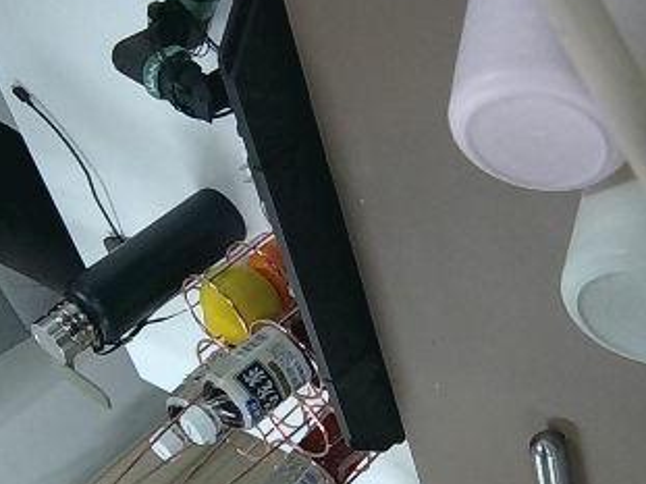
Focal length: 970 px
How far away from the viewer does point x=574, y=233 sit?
12.4 in
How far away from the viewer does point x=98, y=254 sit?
49.8 in
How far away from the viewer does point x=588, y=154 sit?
11.6 in
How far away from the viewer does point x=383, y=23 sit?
21.4 in
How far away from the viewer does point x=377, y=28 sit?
21.5 in
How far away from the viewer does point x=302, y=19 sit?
23.1 in
